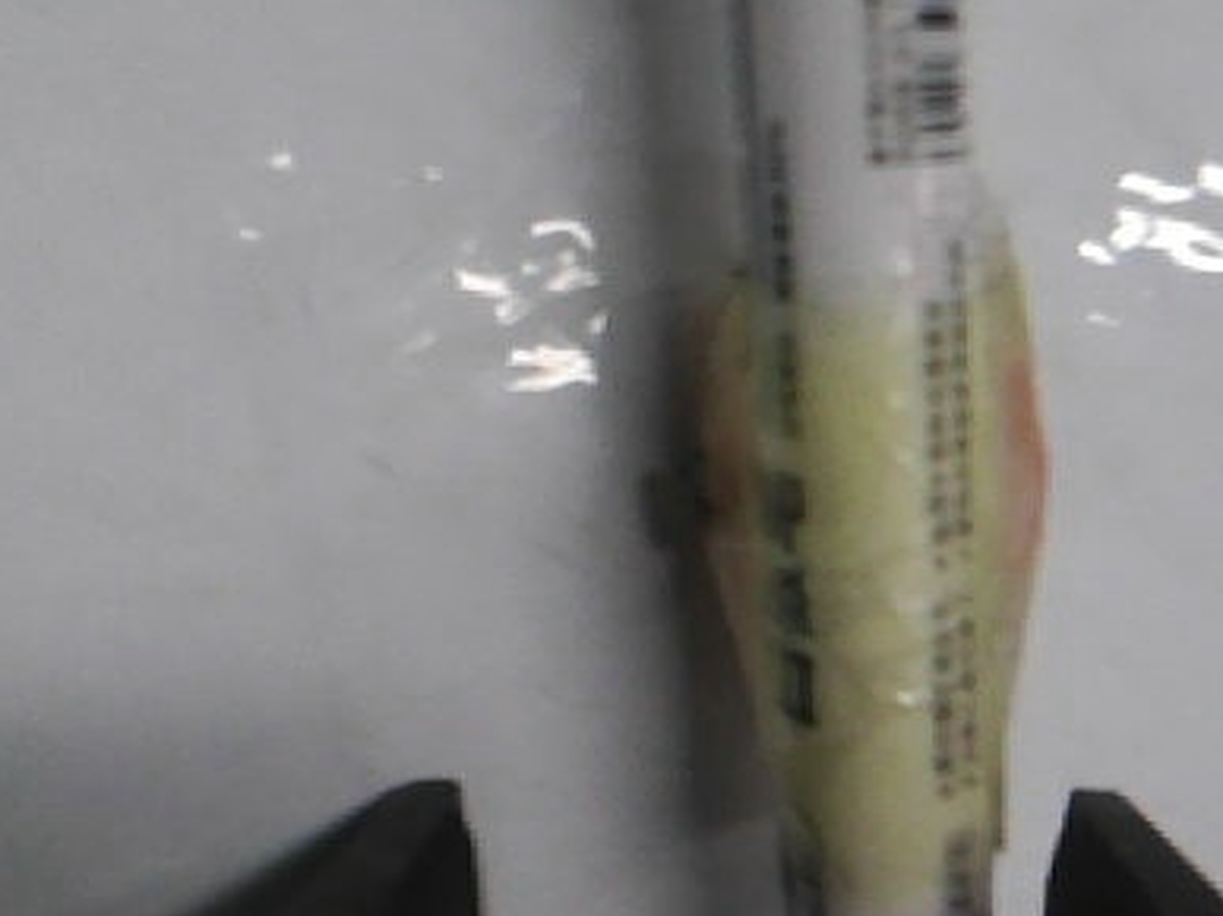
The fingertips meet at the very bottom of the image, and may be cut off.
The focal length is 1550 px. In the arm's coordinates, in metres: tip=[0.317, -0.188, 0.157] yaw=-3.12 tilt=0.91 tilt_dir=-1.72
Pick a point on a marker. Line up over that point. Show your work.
Marker: at (873, 405)
Going straight down, the gripper lands at: (767, 898)
Gap right in the image ≈ -0.002 m
Gap up in the image ≈ 0.023 m
Image right, in the arm's axes = (cos(yaw), sin(yaw)) = (cos(-3.12), sin(-3.12)) = (-1.000, -0.022)
Image up, in the arm's axes = (-sin(yaw), cos(yaw)) = (0.022, -1.000)
Move = gap right · image right + gap up · image up = -0.002 · (-1.000, -0.022) + 0.023 · (0.022, -1.000) = (0.003, -0.023) m
Target = tip + move = (0.317, -0.188) + (0.003, -0.023) = (0.320, -0.211) m
Length of the move = √(0.003² + (-0.023)²) = 0.023 m
Lined up already (within 0.02 m)? 0.023 ≥ 0.02, so no
